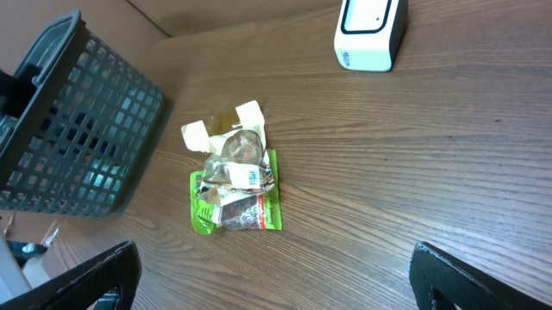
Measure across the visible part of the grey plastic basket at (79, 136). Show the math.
Real size ≈ 35.9 cm
Edges: (37, 211), (112, 49)
Size in the image = sqrt((112 - 37)^2 + (211 - 49)^2) = 179 px
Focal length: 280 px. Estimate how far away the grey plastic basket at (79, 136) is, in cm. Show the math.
Depth = focal length * real size / size in the image = 280 * 35.9 / 179 = 56.2 cm
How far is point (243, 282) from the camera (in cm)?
44.0
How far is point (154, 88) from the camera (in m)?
0.706
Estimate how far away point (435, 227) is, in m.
0.328
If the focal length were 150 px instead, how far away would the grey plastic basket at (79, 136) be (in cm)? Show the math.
Depth = focal length * real size / size in the image = 150 * 35.9 / 179 = 30.1 cm
